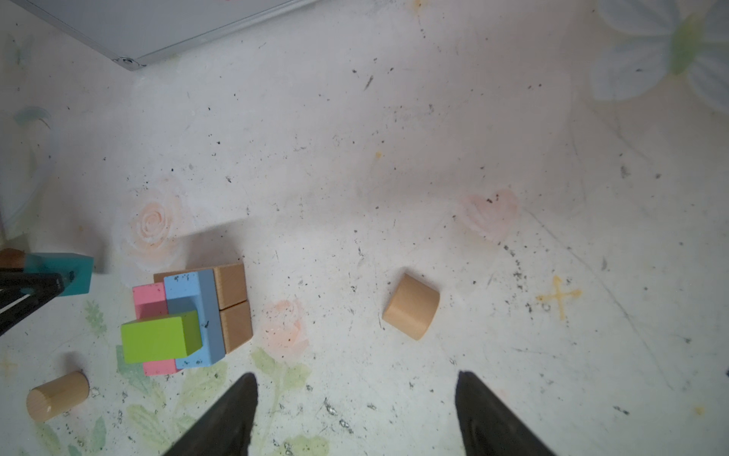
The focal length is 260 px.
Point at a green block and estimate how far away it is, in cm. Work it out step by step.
Position in the image: (160, 338)
Opposite edges: (122, 344), (200, 332)
Size in the image = sqrt((200 - 122)**2 + (344 - 332)**2) = 79 px
Physical size ~ 5.2 cm
Distance = focal length * physical size / size in the image = 260 * 5.2 / 79 = 17.1 cm
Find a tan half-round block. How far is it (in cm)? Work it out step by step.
Position in the image: (411, 309)
Opposite edges: (400, 329), (425, 285)
Size in the image = sqrt((425 - 400)**2 + (329 - 285)**2) = 51 px
Physical size ~ 3.3 cm
Distance = focal length * physical size / size in the image = 260 * 3.3 / 51 = 16.8 cm
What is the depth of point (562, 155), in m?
0.164
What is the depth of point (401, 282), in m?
0.176
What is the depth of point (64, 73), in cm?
25.1
